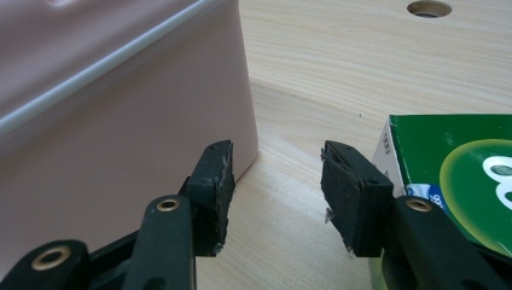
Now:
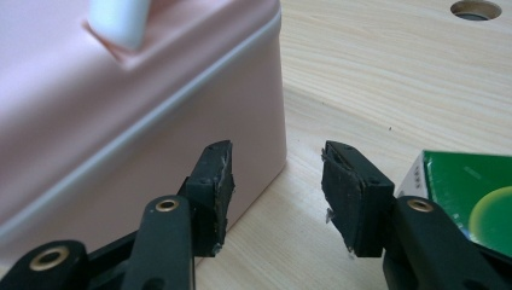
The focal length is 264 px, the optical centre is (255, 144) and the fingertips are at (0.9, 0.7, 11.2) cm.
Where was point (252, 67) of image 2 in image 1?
[212, 34]
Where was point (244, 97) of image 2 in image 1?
[205, 68]
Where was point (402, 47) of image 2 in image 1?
[366, 42]
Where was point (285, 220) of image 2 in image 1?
[259, 210]
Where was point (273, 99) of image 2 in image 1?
[238, 77]
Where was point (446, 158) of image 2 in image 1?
[412, 122]
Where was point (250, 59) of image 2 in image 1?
[208, 25]
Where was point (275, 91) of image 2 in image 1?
[239, 67]
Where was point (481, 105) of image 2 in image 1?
[442, 90]
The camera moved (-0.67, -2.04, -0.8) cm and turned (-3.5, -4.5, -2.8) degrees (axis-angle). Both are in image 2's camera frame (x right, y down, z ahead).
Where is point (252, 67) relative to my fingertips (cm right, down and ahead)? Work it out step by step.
In image 1: (212, 34)
Lens distortion: small
With the camera's turn undone = (212, 34) rotated by (3.5, 4.5, 2.8) degrees = (238, 14)
Shift in y = 14 − 67 = -53 px
Pixels from centre = 14 − 144 = -130 px
Depth = (focal length × move down − pixels from centre × move ahead) ÷ shift = (264 × (-2.04) − (-130) × (-0.8)) ÷ (-53) = (-538.56 − 104) ÷ (-53) = -642.56 ÷ (-53) = 12.1 cm
Right of the camera = (x − centre x) × depth ÷ focal length = (252 − 255) × 12.1 ÷ 264 = -0.1 cm
Down from the camera = (y − centre y) × depth ÷ focal length = (67 − 144) × 12.1 ÷ 264 = -3.5 cm
From the fingertips = (right, down, depth) − fingertips = (-0.1, -3.5, 12.1) − (0.9, 0.7, 11.2) = (-1.0, -4.2, 0.9) cm
Would closing now pinch that exact spot? no
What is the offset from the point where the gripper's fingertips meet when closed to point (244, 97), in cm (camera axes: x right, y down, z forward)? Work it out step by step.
In image 1: (205, 68)
Lens distortion: small
With the camera's turn undone = (205, 68) rotated by (3.5, 4.5, 2.8) degrees = (230, 49)
Shift in y = 49 − 97 = -48 px
Pixels from centre = 49 − 144 = -95 px
Depth = (focal length × move down − pixels from centre × move ahead) ÷ shift = (264 × (-2.04) − (-95) × (-0.8)) ÷ (-48) = (-538.56 − 76) ÷ (-48) = -614.56 ÷ (-48) = 12.8 cm
Right of the camera = (x − centre x) × depth ÷ focal length = (244 − 255) × 12.8 ÷ 264 = -0.5 cm
Down from the camera = (y − centre y) × depth ÷ focal length = (97 − 144) × 12.8 ÷ 264 = -2.3 cm
From the fingertips = (right, down, depth) − fingertips = (-0.5, -2.3, 12.8) − (0.9, 0.7, 11.2) = (-1.4, -3.0, 1.6) cm
Would closing now pinch that exact spot? no
